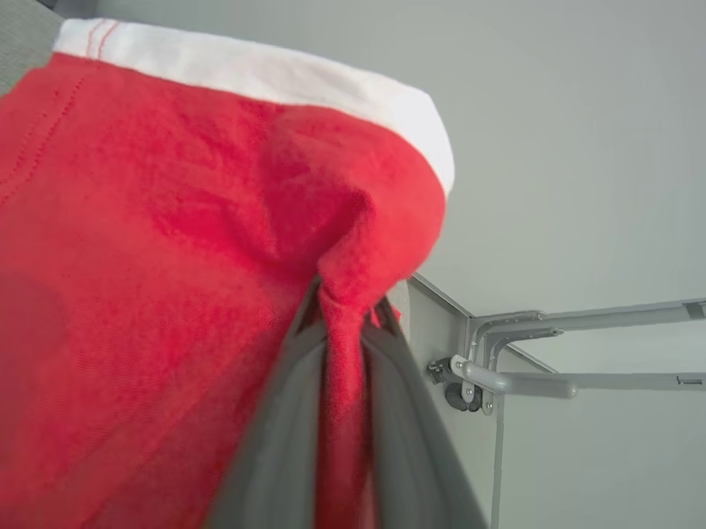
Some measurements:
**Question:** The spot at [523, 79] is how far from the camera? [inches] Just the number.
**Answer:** 16.3

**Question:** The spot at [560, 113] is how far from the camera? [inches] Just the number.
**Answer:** 16.9

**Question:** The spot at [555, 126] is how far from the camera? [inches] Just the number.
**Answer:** 17.4

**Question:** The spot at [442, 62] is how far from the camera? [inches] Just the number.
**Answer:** 16.4

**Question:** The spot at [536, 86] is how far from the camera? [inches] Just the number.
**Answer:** 16.4

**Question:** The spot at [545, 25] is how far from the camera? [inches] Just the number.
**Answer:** 14.3

